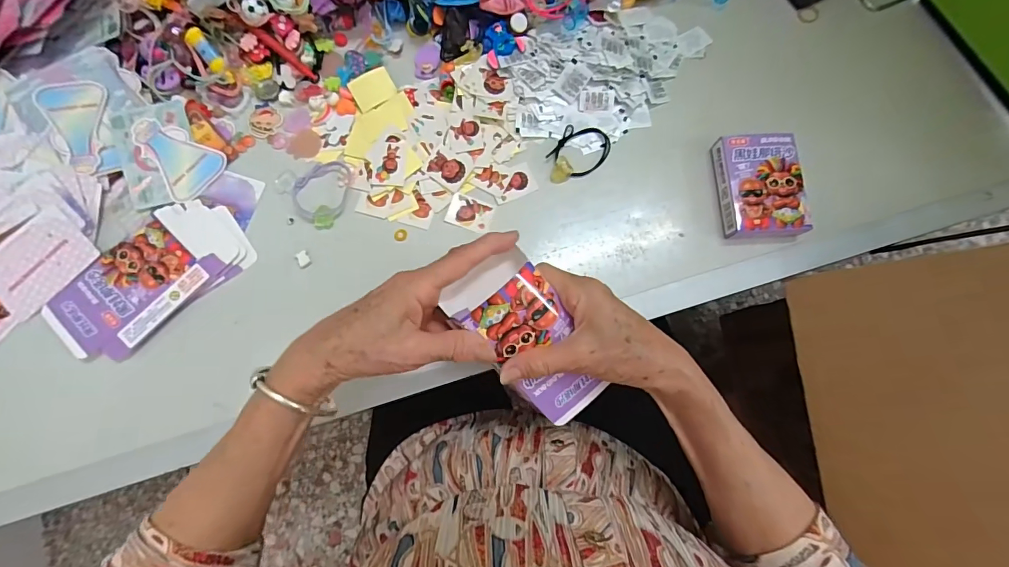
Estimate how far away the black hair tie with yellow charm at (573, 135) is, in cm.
40.0
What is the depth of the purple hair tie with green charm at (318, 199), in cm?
39.2
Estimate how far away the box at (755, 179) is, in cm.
38.6
